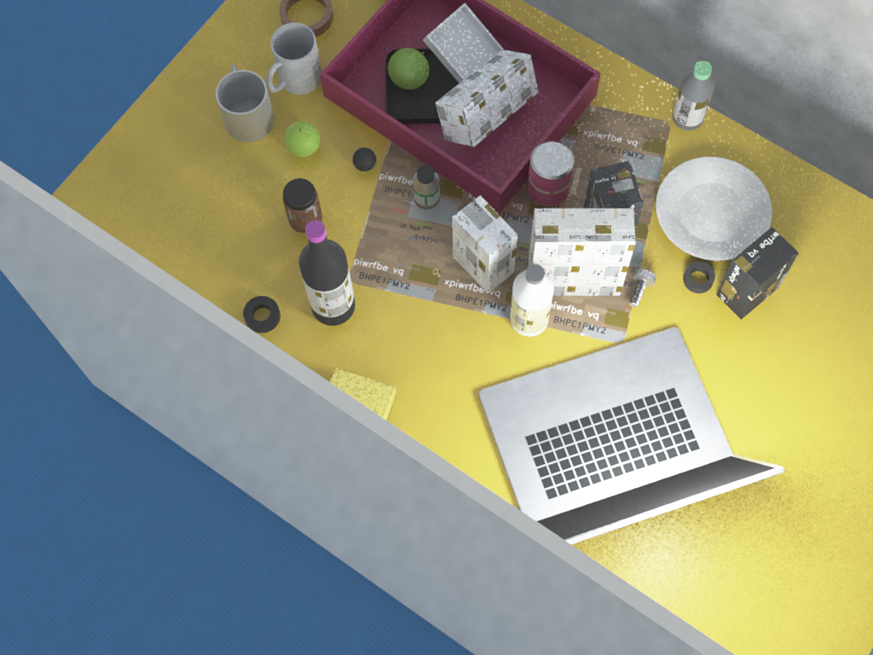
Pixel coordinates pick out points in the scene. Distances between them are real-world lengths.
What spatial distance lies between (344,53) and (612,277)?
2.093 ft

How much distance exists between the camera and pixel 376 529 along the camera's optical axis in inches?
84.29

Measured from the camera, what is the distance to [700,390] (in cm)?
216.7

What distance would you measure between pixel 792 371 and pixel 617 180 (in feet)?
1.450

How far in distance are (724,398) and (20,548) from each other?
155.3 cm

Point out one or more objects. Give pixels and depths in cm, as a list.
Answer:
- bottle (694,97): 225.7 cm
- mug (298,70): 232.6 cm

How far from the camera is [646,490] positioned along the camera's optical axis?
6.714 ft

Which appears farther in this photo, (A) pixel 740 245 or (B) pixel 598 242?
(A) pixel 740 245

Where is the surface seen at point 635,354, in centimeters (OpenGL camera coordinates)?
(33.4, -4.5, -219.1)

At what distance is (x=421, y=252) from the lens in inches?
89.76

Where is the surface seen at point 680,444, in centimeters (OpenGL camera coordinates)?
(39.9, -19.1, -213.3)

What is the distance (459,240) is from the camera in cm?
218.3

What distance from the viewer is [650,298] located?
224.1 cm

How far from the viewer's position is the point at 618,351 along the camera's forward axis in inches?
86.36

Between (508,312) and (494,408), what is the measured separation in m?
0.179

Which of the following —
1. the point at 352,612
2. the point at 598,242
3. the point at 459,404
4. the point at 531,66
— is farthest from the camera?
the point at 352,612

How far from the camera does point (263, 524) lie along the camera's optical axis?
2.816m
